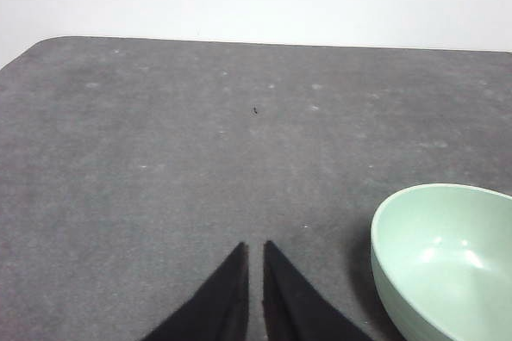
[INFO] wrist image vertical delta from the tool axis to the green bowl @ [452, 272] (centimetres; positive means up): -9.7
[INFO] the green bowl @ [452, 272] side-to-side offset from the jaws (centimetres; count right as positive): 13.4
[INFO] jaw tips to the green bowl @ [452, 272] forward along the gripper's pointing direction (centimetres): 12.2
